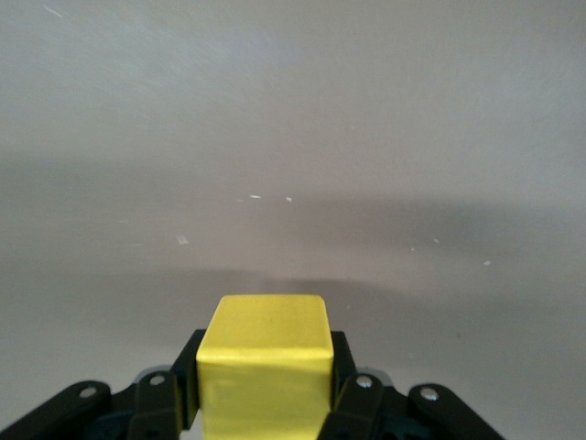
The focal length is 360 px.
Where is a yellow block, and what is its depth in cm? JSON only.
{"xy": [265, 353], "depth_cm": 12.9}
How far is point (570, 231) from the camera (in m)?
0.220
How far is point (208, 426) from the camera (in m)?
0.133
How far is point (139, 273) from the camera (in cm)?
23.2
